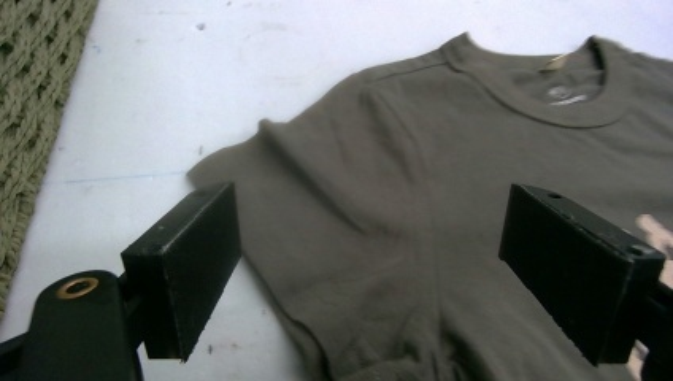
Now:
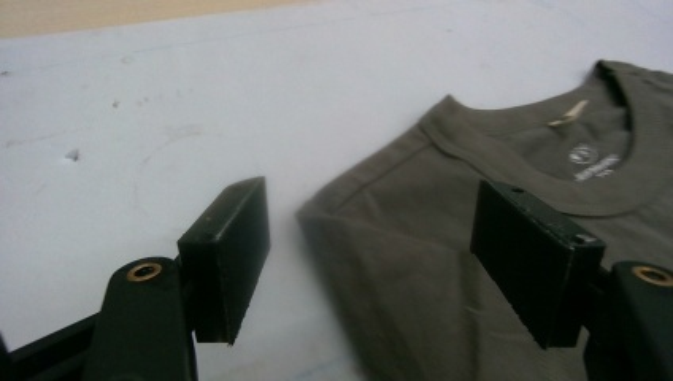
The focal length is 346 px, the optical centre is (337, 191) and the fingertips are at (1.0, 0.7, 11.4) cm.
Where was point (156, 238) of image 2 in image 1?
[253, 78]
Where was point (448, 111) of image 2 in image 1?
[462, 43]
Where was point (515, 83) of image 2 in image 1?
[519, 41]
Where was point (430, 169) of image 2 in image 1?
[443, 74]
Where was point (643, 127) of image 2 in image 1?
[613, 84]
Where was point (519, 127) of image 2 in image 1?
[516, 66]
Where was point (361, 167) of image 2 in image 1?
[394, 64]
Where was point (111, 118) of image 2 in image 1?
[226, 10]
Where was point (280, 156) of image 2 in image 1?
[337, 50]
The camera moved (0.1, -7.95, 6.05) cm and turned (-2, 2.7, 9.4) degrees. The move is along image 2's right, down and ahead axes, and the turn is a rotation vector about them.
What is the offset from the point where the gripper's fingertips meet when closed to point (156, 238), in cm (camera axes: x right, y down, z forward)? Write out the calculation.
Same point in image 1: (253, 78)
Lens distortion: small
With the camera's turn undone = (253, 78) rotated by (2, -2.7, -9.4) degrees = (216, 80)
Shift in y = 80 - 238 = -158 px
Pixels from centre = 80 - 191 = -111 px
Depth = (focal length * move down - pixels from centre * move ahead) / shift = (346 * (-7.95) - (-111) * 6.05) / (-158) = (-2750.7 - (-671.55)) / (-158) = -2079.15 / (-158) = 13.2 cm
Right of the camera = (x - centre x) * depth / focal length = (156 - 337) * 13.2 / 346 = -6.9 cm
Down from the camera = (y - centre y) * depth / focal length = (238 - 191) * 13.2 / 346 = 1.8 cm
Offset = (right, down, depth) - fingertips = (-6.9, 1.8, 13.2) - (1.0, 0.7, 11.4) = (-7.9, 1.1, 1.8) cm
Between the fingers? no
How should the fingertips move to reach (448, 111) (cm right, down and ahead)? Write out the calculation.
Same point in image 1: (462, 43)
Lens distortion: small
With the camera's turn undone = (462, 43) rotated by (2, -2.7, -9.4) degrees = (419, 13)
Shift in y = 13 - 111 = -98 px
Pixels from centre = 13 - 191 = -178 px
Depth = (focal length * move down - pixels from centre * move ahead) / shift = (346 * (-7.95) - (-178) * 6.05) / (-98) = (-2750.7 - (-1076.9)) / (-98) = -1673.8 / (-98) = 17.1 cm
Right of the camera = (x - centre x) * depth / focal length = (448 - 337) * 17.1 / 346 = 5.5 cm
Down from the camera = (y - centre y) * depth / focal length = (111 - 191) * 17.1 / 346 = -4.0 cm
Offset = (right, down, depth) - fingertips = (5.5, -4.0, 17.1) - (1.0, 0.7, 11.4) = (4.5, -4.7, 5.7) cm
Between the fingers? no
